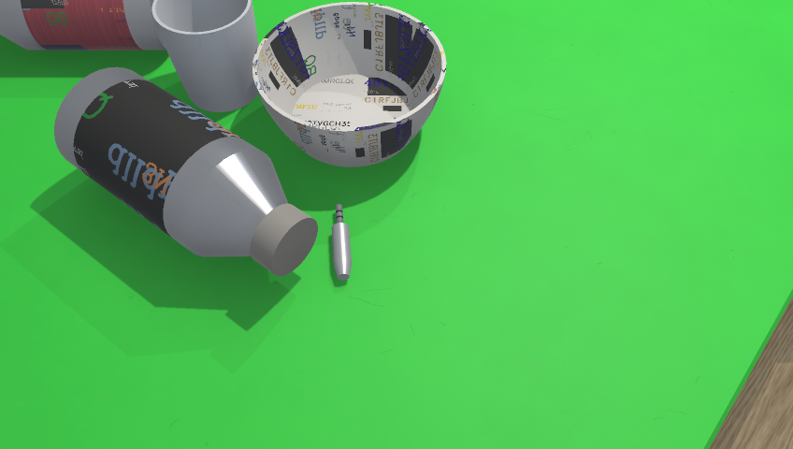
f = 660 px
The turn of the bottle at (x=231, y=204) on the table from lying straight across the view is 37 deg.
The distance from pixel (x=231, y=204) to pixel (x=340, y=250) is 5.9 centimetres.
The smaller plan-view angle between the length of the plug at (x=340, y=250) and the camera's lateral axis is 84 deg.
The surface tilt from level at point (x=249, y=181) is 33 deg.
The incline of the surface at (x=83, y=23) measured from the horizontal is 79 deg.
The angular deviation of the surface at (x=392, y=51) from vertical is 21 deg.
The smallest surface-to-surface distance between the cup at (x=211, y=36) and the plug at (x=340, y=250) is 9.5 centimetres.
